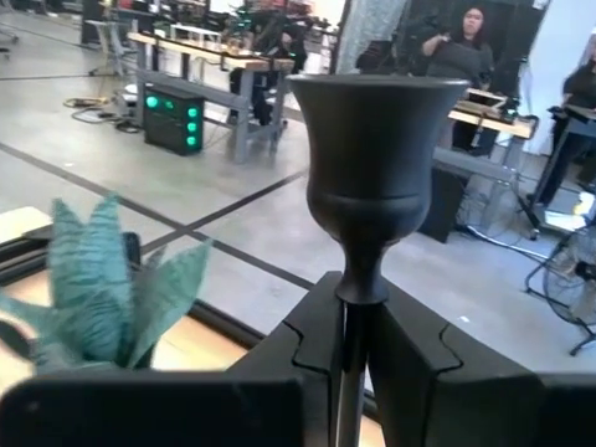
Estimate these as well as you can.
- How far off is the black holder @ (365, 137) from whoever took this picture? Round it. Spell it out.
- seven centimetres
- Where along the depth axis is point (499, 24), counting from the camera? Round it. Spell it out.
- three hundred twenty-seven centimetres
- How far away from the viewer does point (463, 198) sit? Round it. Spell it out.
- two hundred sixty-four centimetres
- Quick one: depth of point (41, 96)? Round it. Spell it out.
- four hundred twenty-three centimetres
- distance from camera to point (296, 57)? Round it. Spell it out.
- three hundred seventy-three centimetres
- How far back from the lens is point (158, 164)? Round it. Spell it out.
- three hundred fifteen centimetres
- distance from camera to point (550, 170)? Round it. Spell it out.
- three hundred six centimetres
